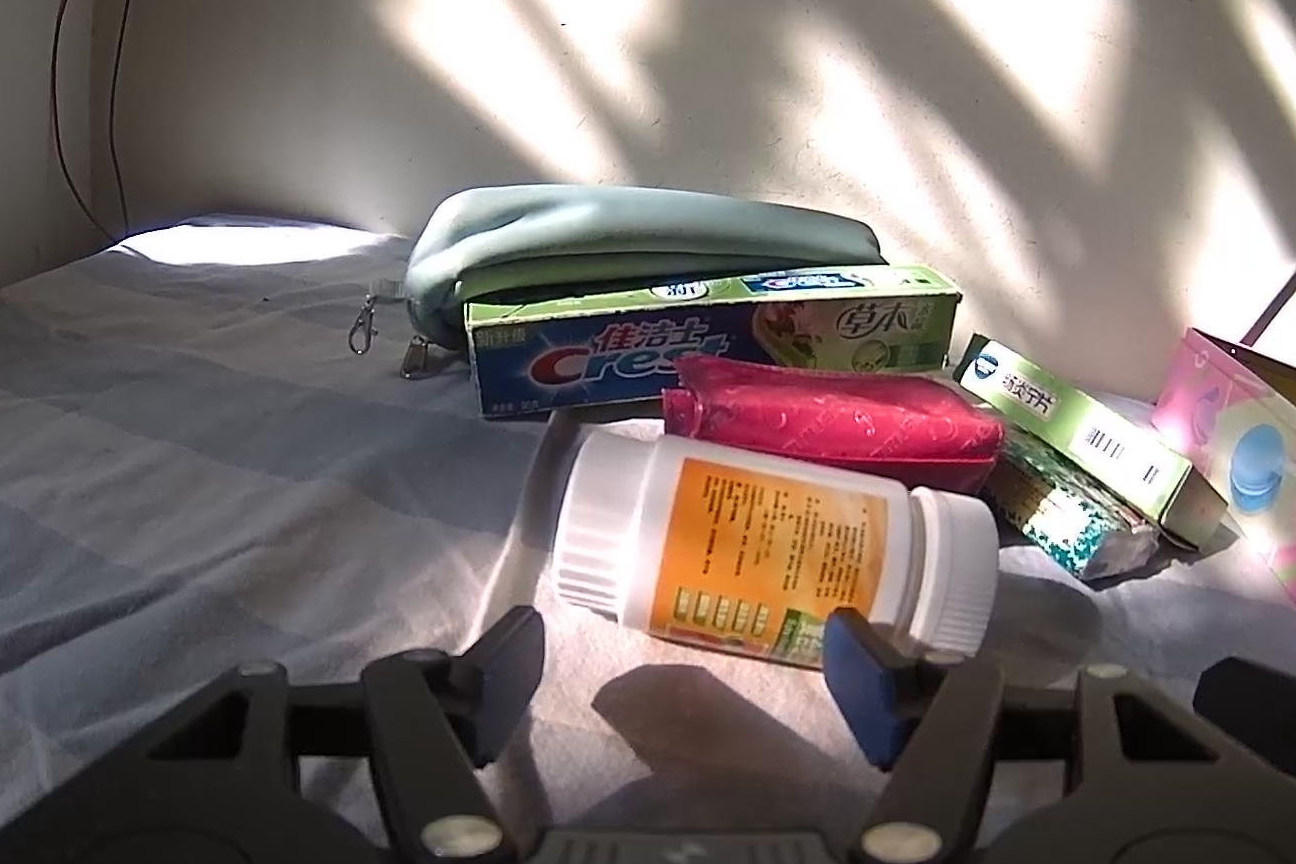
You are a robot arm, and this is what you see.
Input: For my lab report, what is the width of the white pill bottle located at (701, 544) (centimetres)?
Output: 4.8 cm
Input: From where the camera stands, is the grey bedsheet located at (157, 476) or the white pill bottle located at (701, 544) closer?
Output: The white pill bottle
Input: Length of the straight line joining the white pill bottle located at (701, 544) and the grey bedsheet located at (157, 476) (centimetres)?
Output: 18.6 cm
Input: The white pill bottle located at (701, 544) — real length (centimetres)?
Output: 10.5 cm
